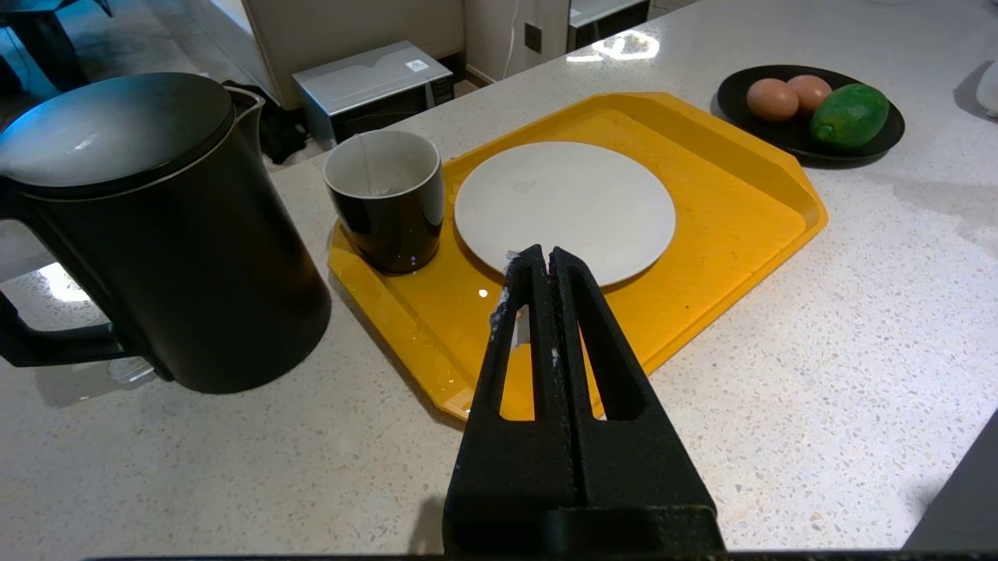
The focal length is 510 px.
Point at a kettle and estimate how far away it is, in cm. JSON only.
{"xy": [156, 226], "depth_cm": 26.8}
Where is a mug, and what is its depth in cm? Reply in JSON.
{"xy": [386, 199], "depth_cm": 36.6}
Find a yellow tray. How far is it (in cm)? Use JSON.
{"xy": [733, 202], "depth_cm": 50.4}
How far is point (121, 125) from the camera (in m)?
0.272
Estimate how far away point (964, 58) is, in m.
0.698
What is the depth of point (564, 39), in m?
1.756
